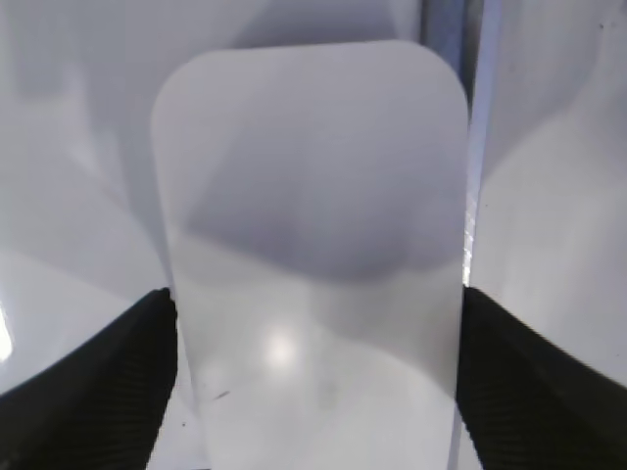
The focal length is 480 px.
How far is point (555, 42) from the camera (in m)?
0.126
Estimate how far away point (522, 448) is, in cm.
8.3
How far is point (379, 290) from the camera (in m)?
0.103
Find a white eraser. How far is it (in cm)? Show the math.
Pixel: (313, 246)
Edges: (169, 255), (461, 255)
Span in pixels = 461 - 169 = 292 px
Real span ~ 6.0 cm
Depth = focal length * real span / span in pixels = 480 * 6.0 / 292 = 9.9 cm
